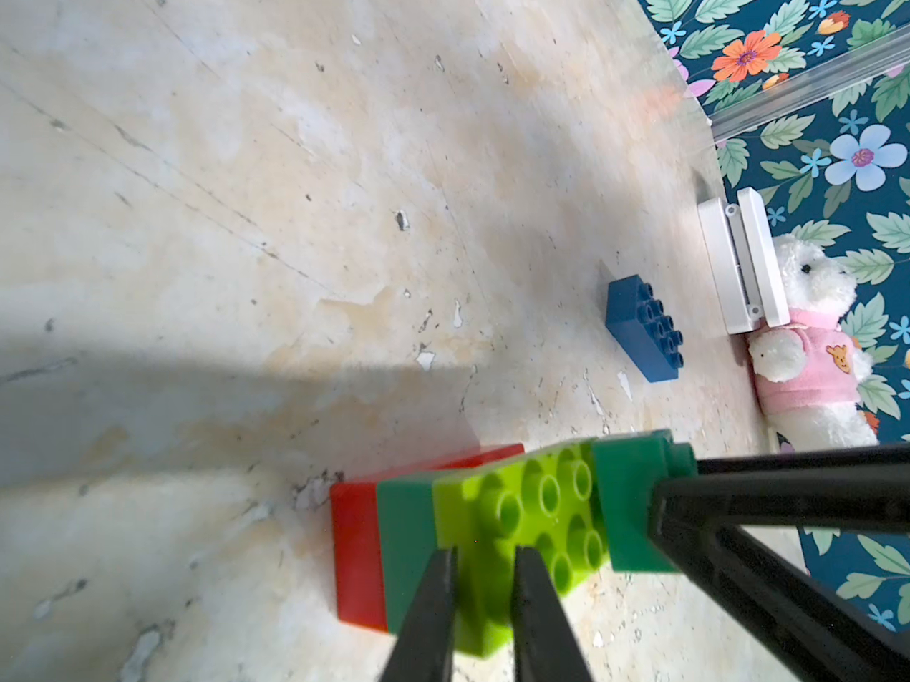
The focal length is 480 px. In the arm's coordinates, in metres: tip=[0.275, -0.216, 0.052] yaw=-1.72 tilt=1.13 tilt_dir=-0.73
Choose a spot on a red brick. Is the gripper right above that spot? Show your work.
Red brick: pixel (359, 553)
Where the gripper would land: (489, 572)
Offset right in the picture: about -0.009 m
Offset up in the picture: about 0.003 m
Picture right, in the arm's axes = (cos(yaw), sin(yaw)) = (cos(-1.72), sin(-1.72)) = (-0.149, -0.989)
Picture up, in the arm's axes = (-sin(yaw), cos(yaw)) = (0.989, -0.149)
Move = offset right * picture right + offset up * picture up = -0.009 * (-0.149, -0.989) + 0.003 * (0.989, -0.149) = (0.004, 0.008) m
Goal = tip + move = (0.275, -0.216) + (0.004, 0.008) = (0.279, -0.208) m
Length of the move = sqrt(0.004^2 + 0.008^2) = 0.009 m
Lined up (within 0.02 m)? 0.009 < 0.02, so yes
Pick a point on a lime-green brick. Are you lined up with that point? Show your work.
Lime-green brick: pixel (540, 508)
Where the gripper would land: (489, 572)
Offset right in the picture: about 0.004 m
Offset up in the picture: about 0.011 m
Picture right, in the arm's axes = (cos(yaw), sin(yaw)) = (cos(-1.72), sin(-1.72)) = (-0.149, -0.989)
Picture up, in the arm's axes = (-sin(yaw), cos(yaw)) = (0.989, -0.149)
Move = offset right * picture right + offset up * picture up = 0.004 * (-0.149, -0.989) + 0.011 * (0.989, -0.149) = (0.010, -0.006) m
Goal = tip + move = (0.275, -0.216) + (0.010, -0.006) = (0.285, -0.222) m
Length of the move = sqrt(0.010^2 + (-0.006)^2) = 0.012 m
Lined up (within 0.02 m)? 0.012 < 0.02, so yes
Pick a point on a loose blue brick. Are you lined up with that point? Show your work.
Loose blue brick: pixel (641, 328)
Where the gripper would land: (489, 572)
Offset right in the picture: about 0.156 m
Offset up in the picture: about 0.095 m
Picture right, in the arm's axes = (cos(yaw), sin(yaw)) = (cos(-1.72), sin(-1.72)) = (-0.149, -0.989)
Picture up, in the arm's axes = (-sin(yaw), cos(yaw)) = (0.989, -0.149)
Move = offset right * picture right + offset up * picture up = 0.156 * (-0.149, -0.989) + 0.095 * (0.989, -0.149) = (0.071, -0.168) m
Goal = tip + move = (0.275, -0.216) + (0.071, -0.168) = (0.346, -0.384) m
Length of the move = sqrt(0.071^2 + (-0.168)^2) = 0.182 m
Lined up (within 0.02 m)? 0.182 >= 0.02, so no
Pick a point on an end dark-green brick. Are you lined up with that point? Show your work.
End dark-green brick: pixel (626, 508)
Where the gripper would land: (489, 572)
Offset right in the picture: about 0.036 m
Offset up in the picture: about 0.011 m
Picture right, in the arm's axes = (cos(yaw), sin(yaw)) = (cos(-1.72), sin(-1.72)) = (-0.149, -0.989)
Picture up, in the arm's axes = (-sin(yaw), cos(yaw)) = (0.989, -0.149)
Move = offset right * picture right + offset up * picture up = 0.036 * (-0.149, -0.989) + 0.011 * (0.989, -0.149) = (0.006, -0.037) m
Goal = tip + move = (0.275, -0.216) + (0.006, -0.037) = (0.281, -0.253) m
Length of the move = sqrt(0.006^2 + (-0.037)^2) = 0.037 m
Lined up (within 0.02 m)? 0.037 >= 0.02, so no
